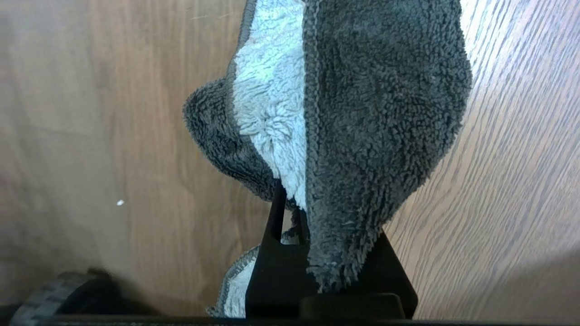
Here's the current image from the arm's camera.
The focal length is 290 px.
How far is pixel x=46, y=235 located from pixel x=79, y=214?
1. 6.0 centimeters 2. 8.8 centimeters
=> 2
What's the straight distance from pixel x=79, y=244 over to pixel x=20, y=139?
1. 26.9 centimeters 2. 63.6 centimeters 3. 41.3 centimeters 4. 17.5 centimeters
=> 4
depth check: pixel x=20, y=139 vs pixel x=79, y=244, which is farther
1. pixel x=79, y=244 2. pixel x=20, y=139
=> 1
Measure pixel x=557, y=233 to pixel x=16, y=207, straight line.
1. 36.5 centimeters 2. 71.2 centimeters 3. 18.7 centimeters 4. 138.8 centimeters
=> 2
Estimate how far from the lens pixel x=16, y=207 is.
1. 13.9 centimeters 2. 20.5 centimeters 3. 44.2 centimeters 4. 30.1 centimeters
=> 3
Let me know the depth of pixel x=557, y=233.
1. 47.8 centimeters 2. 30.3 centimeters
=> 2
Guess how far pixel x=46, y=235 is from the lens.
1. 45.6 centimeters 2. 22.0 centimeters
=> 1
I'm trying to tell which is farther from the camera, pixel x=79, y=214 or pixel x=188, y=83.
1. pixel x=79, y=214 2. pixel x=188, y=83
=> 1
